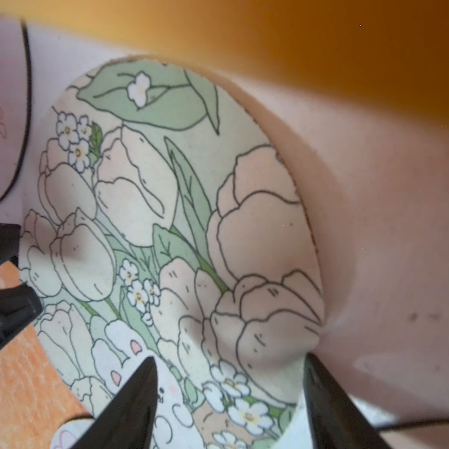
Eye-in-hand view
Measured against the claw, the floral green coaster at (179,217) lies left.
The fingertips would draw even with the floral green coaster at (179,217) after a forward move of 3.2 centimeters.
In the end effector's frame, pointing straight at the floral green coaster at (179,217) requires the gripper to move up.
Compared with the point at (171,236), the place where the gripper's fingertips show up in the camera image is lower.
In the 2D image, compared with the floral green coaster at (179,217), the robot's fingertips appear lower.
